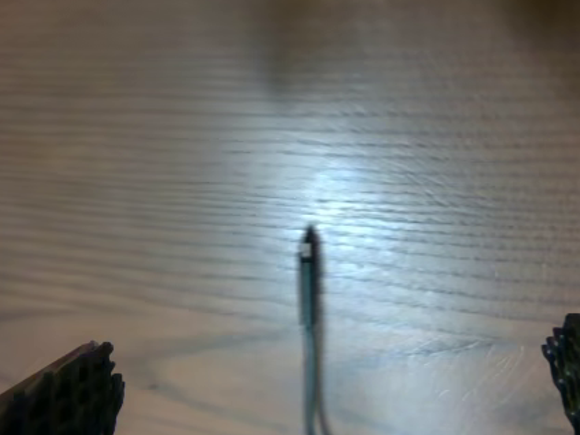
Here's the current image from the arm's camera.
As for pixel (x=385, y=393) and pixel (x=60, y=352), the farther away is pixel (x=60, y=352).
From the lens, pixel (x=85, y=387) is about 3.6 inches away.
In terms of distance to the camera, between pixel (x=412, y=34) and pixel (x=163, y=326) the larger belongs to pixel (x=163, y=326).
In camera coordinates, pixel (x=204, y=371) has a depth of 8.9 inches.
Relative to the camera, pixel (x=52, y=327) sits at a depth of 9.2 inches.
